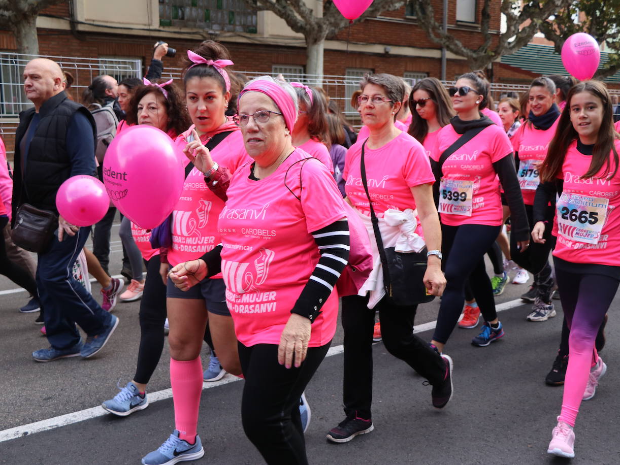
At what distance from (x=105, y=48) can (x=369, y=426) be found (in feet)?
52.1

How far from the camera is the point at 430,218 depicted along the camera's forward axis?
356 cm

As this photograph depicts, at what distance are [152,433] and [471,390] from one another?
6.83 ft

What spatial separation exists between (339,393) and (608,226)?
6.49 feet

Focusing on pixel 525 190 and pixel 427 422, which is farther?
pixel 525 190

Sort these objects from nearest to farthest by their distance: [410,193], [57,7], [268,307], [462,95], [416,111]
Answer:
1. [268,307]
2. [410,193]
3. [462,95]
4. [416,111]
5. [57,7]

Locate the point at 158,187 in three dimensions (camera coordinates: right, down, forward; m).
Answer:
(-0.69, -0.21, 2.95)

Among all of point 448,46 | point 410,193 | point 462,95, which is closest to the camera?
point 410,193

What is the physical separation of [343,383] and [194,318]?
1.37m

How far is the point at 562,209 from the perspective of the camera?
3.80m

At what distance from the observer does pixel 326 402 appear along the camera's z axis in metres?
4.12

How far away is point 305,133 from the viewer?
15.5 ft

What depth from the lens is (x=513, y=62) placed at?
25.8 metres

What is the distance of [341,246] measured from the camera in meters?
2.44

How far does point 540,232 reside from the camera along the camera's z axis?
4.03 metres

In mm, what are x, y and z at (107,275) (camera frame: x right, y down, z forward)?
(-1921, 413, 6137)

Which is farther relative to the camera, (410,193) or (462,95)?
(462,95)

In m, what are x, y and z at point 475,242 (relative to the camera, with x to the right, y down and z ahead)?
(1.16, 0.07, 4.50)

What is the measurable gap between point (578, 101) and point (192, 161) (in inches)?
90.1

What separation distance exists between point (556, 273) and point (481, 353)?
132 cm

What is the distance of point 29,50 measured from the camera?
12189 millimetres

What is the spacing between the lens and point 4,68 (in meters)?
11.6

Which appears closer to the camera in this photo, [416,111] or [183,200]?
[183,200]
